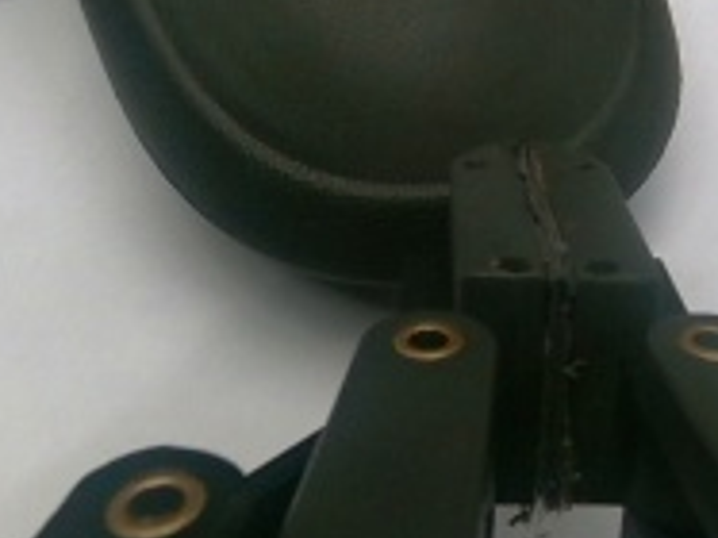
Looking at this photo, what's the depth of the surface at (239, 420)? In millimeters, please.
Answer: The camera is 120 mm from the surface at (239, 420).
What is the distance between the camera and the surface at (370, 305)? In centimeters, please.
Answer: The camera is 12.5 cm from the surface at (370, 305).
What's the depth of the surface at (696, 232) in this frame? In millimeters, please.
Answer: Its depth is about 129 mm.
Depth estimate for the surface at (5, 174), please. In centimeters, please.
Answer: It's roughly 14.4 cm from the lens.
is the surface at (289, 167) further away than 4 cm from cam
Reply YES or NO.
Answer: YES.
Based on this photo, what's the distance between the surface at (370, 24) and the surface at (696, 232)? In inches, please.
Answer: The distance is about 2.4 in.
